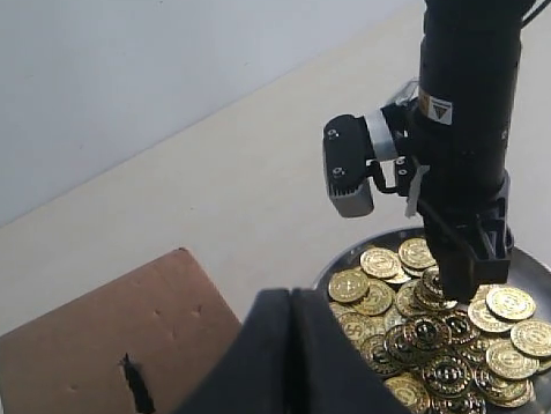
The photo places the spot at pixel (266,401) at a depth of 77 mm.
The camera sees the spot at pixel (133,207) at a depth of 634 mm.
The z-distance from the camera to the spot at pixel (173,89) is 717 mm.
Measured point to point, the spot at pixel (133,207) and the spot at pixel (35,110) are 148 mm apart.
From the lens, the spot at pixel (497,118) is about 307 mm away.
